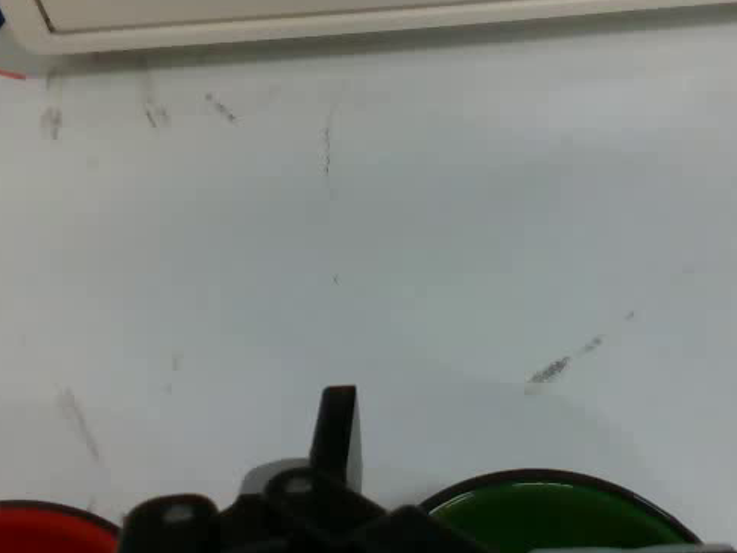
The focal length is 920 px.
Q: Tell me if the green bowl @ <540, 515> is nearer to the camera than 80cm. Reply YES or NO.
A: YES
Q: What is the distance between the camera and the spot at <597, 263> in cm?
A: 47.3
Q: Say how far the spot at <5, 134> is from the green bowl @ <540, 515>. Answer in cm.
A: 36.1
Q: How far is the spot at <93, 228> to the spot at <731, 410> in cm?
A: 33.4
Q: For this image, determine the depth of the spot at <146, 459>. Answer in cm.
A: 42.6
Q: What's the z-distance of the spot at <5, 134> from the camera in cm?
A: 52.6
